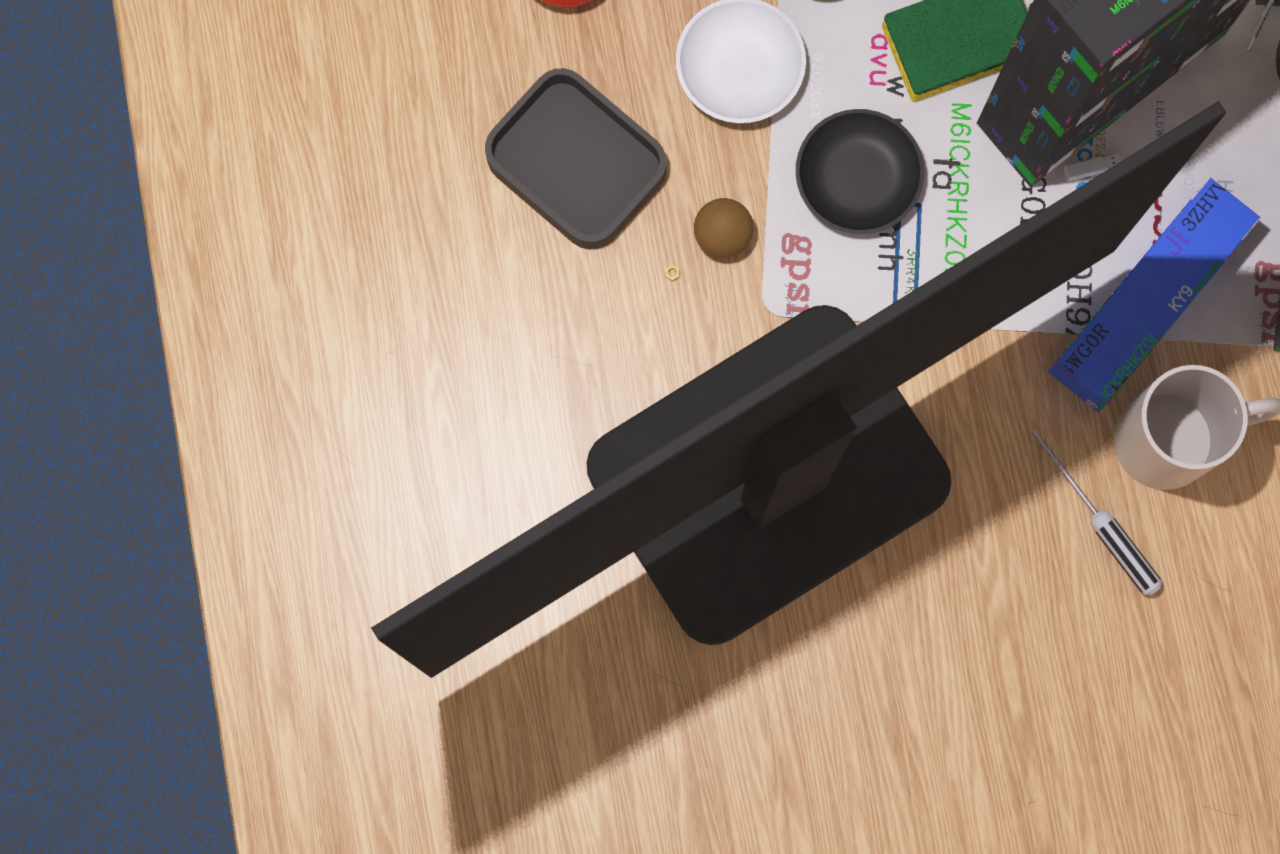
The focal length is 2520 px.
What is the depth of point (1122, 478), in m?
1.783
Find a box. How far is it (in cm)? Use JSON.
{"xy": [1154, 295], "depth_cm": 176.0}
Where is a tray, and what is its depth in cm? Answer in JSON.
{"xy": [576, 158], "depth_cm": 181.8}
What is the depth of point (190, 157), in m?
1.822
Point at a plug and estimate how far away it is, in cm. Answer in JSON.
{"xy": [1090, 167], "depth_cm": 180.4}
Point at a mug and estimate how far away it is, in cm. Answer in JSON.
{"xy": [1185, 426], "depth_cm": 178.5}
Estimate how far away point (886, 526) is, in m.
1.765
